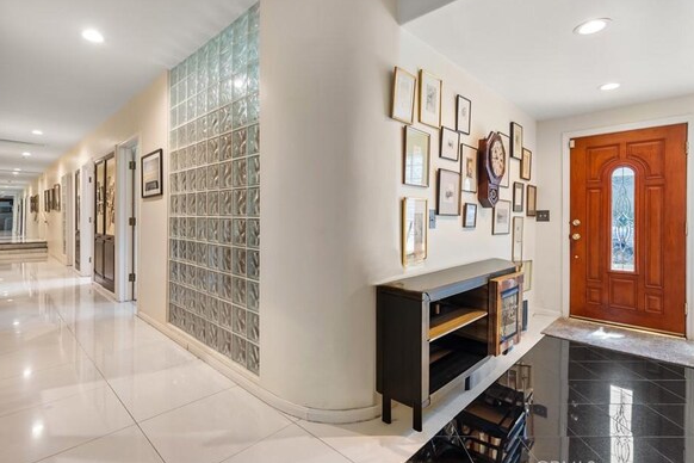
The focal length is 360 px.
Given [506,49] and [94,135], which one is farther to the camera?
[94,135]

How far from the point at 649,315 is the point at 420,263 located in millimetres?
2959

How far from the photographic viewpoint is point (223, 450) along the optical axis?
1760mm

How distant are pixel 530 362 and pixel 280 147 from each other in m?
2.55

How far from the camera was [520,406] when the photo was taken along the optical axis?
2245 millimetres

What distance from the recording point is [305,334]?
2064 mm

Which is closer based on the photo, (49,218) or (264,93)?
(264,93)

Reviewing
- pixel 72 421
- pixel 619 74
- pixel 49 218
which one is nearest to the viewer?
pixel 72 421

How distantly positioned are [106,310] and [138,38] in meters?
3.07

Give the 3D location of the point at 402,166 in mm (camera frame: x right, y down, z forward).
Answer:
(346, -408, 2232)

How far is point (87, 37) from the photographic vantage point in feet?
9.15

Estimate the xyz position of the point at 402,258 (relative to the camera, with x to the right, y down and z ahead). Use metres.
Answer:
(0.34, 0.17, 2.24)

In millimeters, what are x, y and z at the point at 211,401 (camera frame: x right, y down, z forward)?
(-836, 1046, 2218)

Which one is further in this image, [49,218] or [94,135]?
[49,218]

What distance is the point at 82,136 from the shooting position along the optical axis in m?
6.11

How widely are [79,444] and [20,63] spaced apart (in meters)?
3.48

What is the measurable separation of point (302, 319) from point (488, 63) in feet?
7.76

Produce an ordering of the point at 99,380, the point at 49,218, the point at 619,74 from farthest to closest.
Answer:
the point at 49,218, the point at 619,74, the point at 99,380

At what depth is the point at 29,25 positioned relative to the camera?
2621 millimetres

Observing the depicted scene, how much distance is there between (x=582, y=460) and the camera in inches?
69.5

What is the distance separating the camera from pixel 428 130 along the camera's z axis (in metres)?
2.47

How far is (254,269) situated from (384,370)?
1037mm

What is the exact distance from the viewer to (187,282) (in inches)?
123
